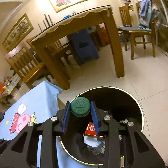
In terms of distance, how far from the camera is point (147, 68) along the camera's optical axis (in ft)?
2.54

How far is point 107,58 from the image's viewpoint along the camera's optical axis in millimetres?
1315

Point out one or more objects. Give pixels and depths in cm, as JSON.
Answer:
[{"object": "black trash bin", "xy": [135, 101], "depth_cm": 18.3}, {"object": "green cap", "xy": [80, 107], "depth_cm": 10.7}]

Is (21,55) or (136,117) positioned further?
(21,55)

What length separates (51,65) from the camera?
2.693 ft

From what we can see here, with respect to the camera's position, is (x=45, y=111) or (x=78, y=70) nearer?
(x=45, y=111)

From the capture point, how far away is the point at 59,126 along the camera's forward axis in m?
0.07

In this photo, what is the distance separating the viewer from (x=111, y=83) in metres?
0.88

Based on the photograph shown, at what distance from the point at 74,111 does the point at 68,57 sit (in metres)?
2.06

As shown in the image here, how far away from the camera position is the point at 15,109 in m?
0.33

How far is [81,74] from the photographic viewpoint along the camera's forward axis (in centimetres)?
124.0

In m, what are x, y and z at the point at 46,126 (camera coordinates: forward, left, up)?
(0.064, 0.036, -0.042)

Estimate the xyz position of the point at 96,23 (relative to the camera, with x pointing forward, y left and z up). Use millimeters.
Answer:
(516, -117, 505)

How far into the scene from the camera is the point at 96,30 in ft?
4.99

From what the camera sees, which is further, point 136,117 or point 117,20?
point 117,20

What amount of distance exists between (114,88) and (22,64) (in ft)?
4.29

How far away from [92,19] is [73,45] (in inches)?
31.42

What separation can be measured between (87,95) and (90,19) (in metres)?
0.61
